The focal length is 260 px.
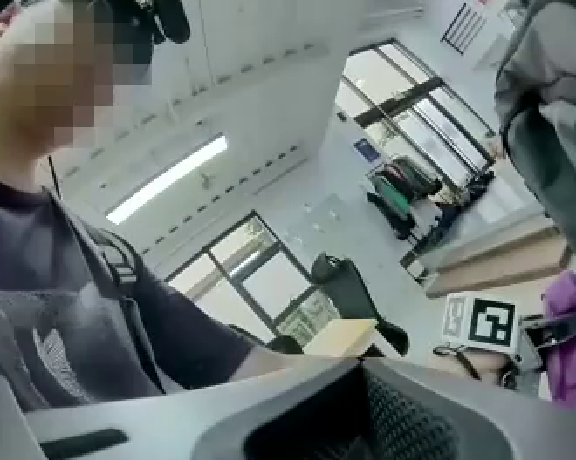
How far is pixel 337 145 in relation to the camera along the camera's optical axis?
4.618 meters

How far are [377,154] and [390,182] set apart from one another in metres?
0.879

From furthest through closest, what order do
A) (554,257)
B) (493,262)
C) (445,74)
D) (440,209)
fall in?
(445,74) → (440,209) → (493,262) → (554,257)

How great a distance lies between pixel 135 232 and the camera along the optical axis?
3.327 m

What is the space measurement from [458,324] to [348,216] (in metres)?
4.086

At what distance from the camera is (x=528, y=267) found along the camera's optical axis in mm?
1423

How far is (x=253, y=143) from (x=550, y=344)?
3.677 metres

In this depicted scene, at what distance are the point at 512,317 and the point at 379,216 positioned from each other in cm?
419.8

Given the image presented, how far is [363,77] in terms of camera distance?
505.2 cm

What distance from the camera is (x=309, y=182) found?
4455 millimetres

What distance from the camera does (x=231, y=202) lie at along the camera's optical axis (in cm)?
424.8

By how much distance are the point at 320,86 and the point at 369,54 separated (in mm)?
3381

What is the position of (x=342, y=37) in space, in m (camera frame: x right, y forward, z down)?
(0.474, 2.451, -2.081)

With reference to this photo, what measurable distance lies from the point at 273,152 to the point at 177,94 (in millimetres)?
2084

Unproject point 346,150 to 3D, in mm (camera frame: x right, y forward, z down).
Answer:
(1008, 4584, -1448)

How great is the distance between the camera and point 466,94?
483.6 centimetres

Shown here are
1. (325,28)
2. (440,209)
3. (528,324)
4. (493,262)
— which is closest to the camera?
(528,324)

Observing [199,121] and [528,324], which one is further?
[199,121]

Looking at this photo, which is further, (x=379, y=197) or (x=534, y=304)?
(x=379, y=197)

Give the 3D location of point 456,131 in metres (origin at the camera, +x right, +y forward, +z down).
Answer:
(3.497, 4.688, -2.208)

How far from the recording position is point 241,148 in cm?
347.5

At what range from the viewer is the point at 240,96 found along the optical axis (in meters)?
2.411

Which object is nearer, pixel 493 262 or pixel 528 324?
pixel 528 324
